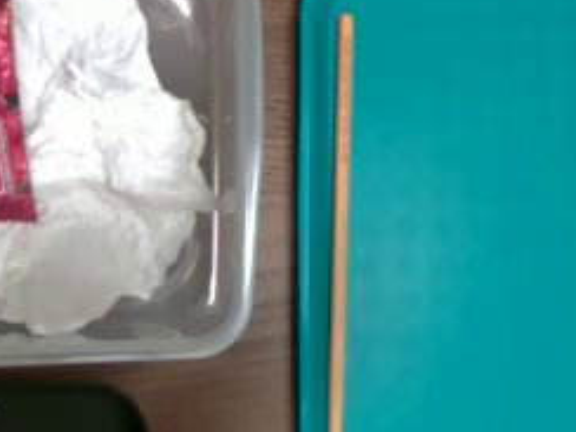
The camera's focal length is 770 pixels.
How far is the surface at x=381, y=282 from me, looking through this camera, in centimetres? ~37 cm
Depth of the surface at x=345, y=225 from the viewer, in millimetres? ~374 mm
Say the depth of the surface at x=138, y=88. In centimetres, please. ~33 cm
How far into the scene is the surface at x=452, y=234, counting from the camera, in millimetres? ~380 mm
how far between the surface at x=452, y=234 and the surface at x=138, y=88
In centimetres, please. ~17 cm
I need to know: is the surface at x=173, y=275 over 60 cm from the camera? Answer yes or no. no
